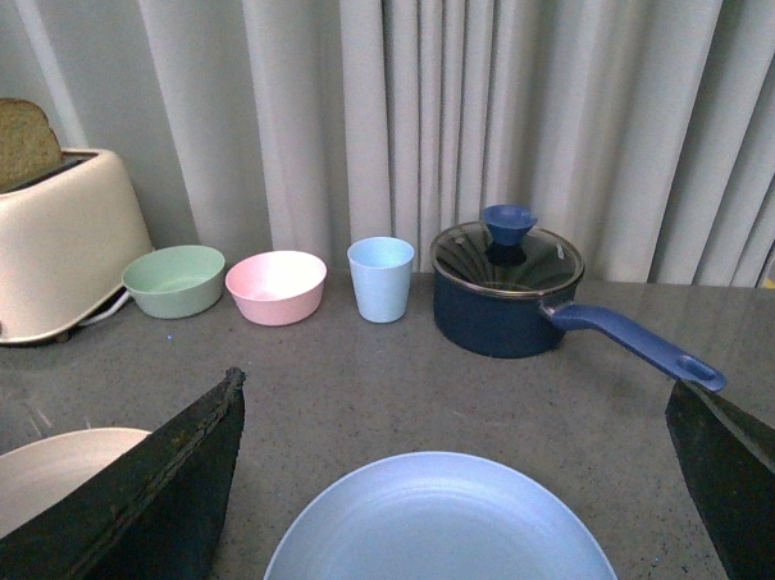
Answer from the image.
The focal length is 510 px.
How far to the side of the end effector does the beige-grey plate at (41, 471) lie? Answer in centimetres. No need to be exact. For the beige-grey plate at (41, 471): 30 centimetres to the left.
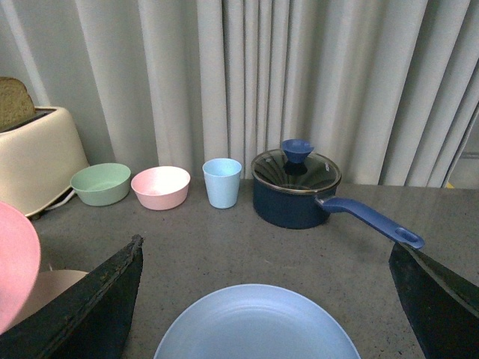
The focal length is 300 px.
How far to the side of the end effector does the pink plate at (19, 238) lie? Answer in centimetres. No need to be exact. For the pink plate at (19, 238): 25 centimetres to the left.
